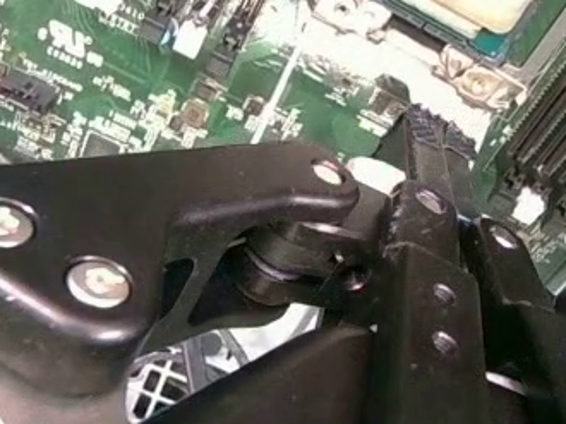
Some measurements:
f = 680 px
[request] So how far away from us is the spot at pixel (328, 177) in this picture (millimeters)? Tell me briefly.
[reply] Roughly 113 mm.
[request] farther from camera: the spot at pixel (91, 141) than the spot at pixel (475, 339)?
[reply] yes
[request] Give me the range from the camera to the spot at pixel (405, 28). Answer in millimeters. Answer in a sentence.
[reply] The spot at pixel (405, 28) sits about 195 mm away.
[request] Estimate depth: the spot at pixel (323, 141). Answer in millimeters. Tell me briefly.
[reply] Somewhere near 224 mm.
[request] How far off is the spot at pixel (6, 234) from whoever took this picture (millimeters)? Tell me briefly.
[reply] Maybe 73 mm.
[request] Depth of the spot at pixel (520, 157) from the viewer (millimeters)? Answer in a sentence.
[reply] It's 209 mm away.
